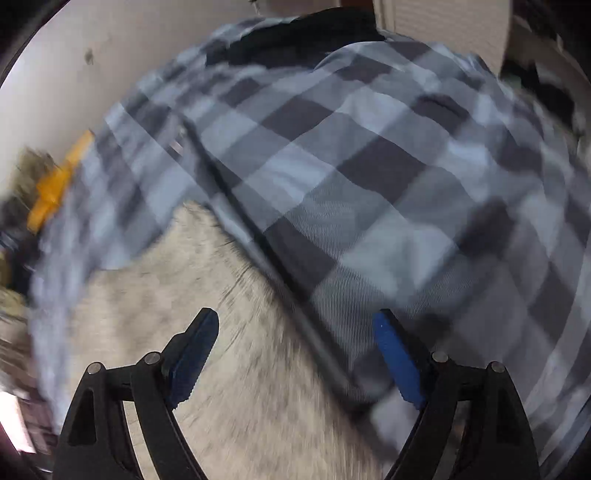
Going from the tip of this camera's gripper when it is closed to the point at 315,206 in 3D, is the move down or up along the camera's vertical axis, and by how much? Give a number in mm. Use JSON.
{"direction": "up", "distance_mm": 70}

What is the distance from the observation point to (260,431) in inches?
4.63

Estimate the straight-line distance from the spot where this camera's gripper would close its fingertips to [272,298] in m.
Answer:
0.030

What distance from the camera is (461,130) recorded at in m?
0.153

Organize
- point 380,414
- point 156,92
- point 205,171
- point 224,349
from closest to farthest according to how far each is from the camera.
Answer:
point 380,414
point 224,349
point 205,171
point 156,92

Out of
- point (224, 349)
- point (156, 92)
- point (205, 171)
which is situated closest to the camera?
point (224, 349)

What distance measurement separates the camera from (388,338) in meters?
0.087

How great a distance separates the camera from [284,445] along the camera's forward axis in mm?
111

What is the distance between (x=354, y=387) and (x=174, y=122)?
38.9 cm

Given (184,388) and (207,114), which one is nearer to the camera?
(184,388)

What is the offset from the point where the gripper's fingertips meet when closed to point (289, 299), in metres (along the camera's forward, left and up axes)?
(0.023, 0.006, 0.004)

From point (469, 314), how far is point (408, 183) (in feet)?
0.341

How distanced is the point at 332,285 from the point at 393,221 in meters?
0.061

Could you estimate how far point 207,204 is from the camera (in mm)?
197

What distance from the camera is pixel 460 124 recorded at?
15.4 cm

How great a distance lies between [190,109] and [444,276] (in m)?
0.376

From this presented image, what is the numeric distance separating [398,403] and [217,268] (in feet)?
0.527

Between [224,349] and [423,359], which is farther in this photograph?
[224,349]

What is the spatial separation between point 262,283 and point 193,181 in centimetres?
13.8

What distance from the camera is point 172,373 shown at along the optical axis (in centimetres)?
6.0

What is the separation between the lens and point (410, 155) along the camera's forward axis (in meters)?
0.161

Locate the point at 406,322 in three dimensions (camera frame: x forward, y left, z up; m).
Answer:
(0.126, -0.069, -0.044)

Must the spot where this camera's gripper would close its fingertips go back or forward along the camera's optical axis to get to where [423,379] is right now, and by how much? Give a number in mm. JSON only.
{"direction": "back", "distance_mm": 70}

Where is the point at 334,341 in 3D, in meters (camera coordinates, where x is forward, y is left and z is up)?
(0.136, -0.025, -0.057)

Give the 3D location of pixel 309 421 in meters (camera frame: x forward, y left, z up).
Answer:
(0.116, -0.009, -0.109)

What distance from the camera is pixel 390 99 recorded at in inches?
7.32

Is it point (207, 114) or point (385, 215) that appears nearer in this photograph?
point (385, 215)
